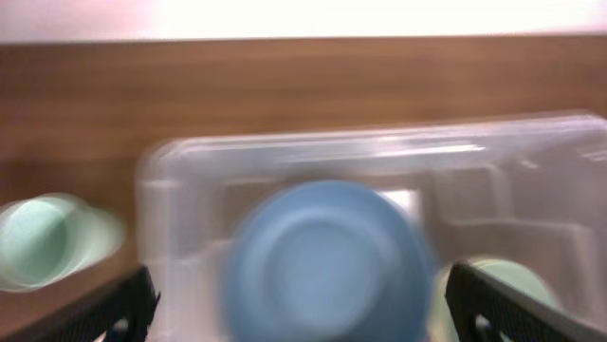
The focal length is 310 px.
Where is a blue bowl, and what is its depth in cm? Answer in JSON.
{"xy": [329, 270], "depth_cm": 33.0}
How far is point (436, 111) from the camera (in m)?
0.40
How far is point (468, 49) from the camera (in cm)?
41.2
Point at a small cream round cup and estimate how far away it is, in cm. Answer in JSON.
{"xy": [60, 236], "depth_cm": 29.4}
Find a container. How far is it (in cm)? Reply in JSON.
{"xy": [498, 181], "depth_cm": 38.5}
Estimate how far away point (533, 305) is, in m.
0.07
